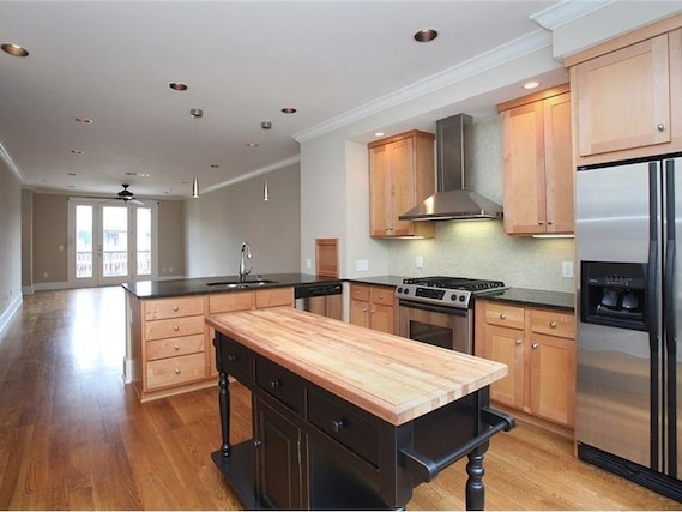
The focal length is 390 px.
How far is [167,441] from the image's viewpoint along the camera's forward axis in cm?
246

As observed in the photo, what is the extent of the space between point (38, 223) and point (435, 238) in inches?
413

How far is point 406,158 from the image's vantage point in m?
3.97

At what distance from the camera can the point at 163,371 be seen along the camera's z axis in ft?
10.4

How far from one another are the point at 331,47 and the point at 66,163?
19.1ft

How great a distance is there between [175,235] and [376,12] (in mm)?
10970

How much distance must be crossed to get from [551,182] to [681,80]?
96 cm

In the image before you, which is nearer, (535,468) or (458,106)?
(535,468)

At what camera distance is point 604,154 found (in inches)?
86.8

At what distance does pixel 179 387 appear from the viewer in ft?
10.8

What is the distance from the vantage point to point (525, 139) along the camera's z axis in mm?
2982

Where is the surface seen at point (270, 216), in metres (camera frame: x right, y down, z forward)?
(-1.33, -0.74, 7.18)

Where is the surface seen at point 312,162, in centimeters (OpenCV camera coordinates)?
(-36, -115, 473)

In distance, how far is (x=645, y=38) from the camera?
205 cm

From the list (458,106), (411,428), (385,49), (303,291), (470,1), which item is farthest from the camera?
(303,291)

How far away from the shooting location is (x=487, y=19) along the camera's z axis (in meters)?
2.39

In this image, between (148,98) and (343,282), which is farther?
(343,282)

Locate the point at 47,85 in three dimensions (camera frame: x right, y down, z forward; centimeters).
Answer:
(-245, -142, 312)

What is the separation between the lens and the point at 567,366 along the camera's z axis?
2.50m

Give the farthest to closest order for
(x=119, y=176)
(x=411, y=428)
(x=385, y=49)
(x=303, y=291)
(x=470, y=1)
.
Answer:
(x=119, y=176), (x=303, y=291), (x=385, y=49), (x=470, y=1), (x=411, y=428)

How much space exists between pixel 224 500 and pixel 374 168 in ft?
11.2

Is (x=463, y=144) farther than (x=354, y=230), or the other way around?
(x=354, y=230)

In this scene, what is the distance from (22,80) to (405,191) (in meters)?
3.46
